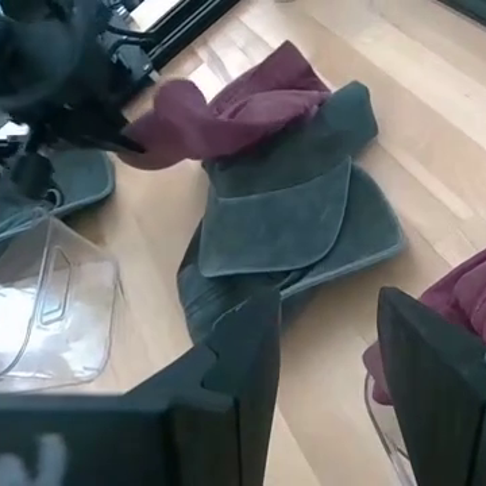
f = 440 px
With the gripper held still, toward which side of the image should the soft maroon fabric hat at 189,128 be moved to come in line with it?
right

Down or up in the picture: which way must the soft maroon fabric hat at 189,128 go to end up at the grey hat at 300,227?
down

Relative to the soft maroon fabric hat at 189,128, tell me if the grey hat at 300,227 is right or left in the image.
right

